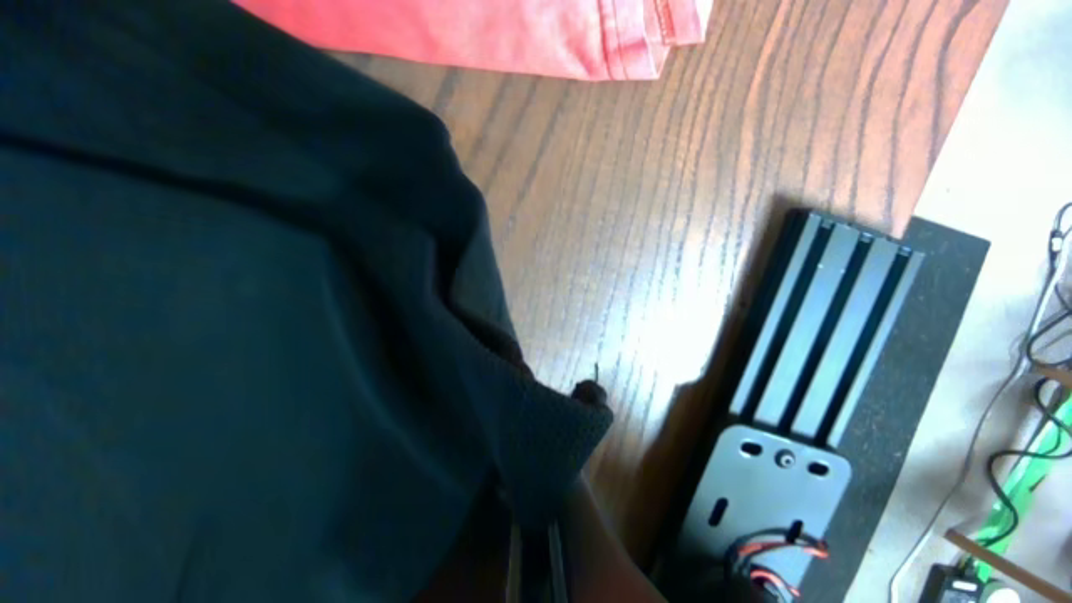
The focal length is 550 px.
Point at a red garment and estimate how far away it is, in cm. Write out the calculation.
Location: (563, 39)
Endpoints: (305, 40), (700, 40)
Size in pixels = 700 - 305 = 395 px
Real size: about 17.4 cm
Depth = focal length * real size / size in pixels = 550 * 17.4 / 395 = 24.2 cm
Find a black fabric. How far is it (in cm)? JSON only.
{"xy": [265, 411], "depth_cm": 27.0}
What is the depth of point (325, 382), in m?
0.266
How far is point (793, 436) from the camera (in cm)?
24.6
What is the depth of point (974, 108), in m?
0.948
